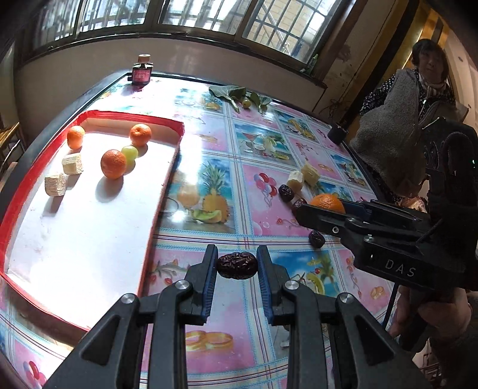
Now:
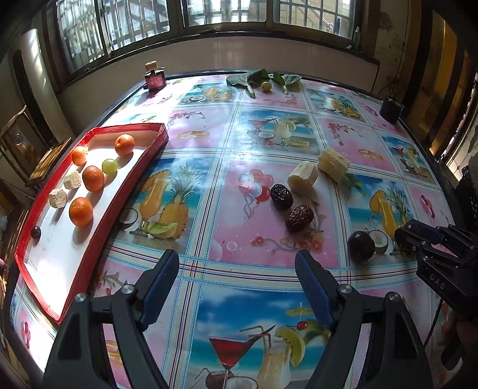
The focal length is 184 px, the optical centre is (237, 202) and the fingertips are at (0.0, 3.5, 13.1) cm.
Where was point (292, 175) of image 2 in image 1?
[291, 179]
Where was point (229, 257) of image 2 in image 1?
[267, 232]
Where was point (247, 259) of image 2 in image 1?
[277, 233]
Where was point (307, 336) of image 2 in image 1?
[322, 277]
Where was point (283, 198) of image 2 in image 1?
[290, 194]
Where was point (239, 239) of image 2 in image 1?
[268, 220]
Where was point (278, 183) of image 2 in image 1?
[283, 184]
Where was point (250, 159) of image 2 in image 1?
[255, 165]
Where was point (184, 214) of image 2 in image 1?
[224, 203]
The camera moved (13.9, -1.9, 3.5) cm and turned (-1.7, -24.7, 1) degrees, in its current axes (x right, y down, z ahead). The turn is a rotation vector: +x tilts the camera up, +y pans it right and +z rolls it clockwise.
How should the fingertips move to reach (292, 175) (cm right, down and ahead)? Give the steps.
In image 1: (291, 179)
Lens distortion: small
Corrected for the turn = (291, 179) rotated by (1.7, 24.7, -1) degrees = (397, 164)
Parallax in x = 397 - 292 = 105 px
Pixels from centre = 397 - 237 = 160 px
Depth = (focal length · move right - pixels from centre · move ahead) / parallax = (184 · 13.9 - 160 · 3.5) / 105 = (2557.6 - 560) / 105 = 1997.6 / 105 = 19.0 cm
Right of the camera ≈ 5.9 cm
Down from the camera ≈ -2.8 cm
Offset = (right, down, depth) - fingertips = (5.9, -2.8, 19.0) - (0.0, 3.5, 13.1) = (5.9, -6.3, 5.9) cm
If I closed now, would that point be between the fingertips? no
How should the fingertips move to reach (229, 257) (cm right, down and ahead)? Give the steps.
In image 1: (267, 232)
Lens distortion: small
Corrected for the turn = (267, 232) rotated by (1.7, 24.7, -1) degrees = (361, 230)
Parallax in x = 361 - 229 = 132 px
Pixels from centre = 361 - 237 = 124 px
Depth = (focal length · move right - pixels from centre · move ahead) / parallax = (184 · 13.9 - 124 · 3.5) / 132 = (2557.6 - 434) / 132 = 2123.6 / 132 = 16.1 cm
Right of the camera ≈ -0.7 cm
Down from the camera ≈ 5.0 cm
Offset = (right, down, depth) - fingertips = (-0.7, 5.0, 16.1) - (0.0, 3.5, 13.1) = (-0.7, 1.5, 3.0) cm
If I closed now, would that point be between the fingertips? no
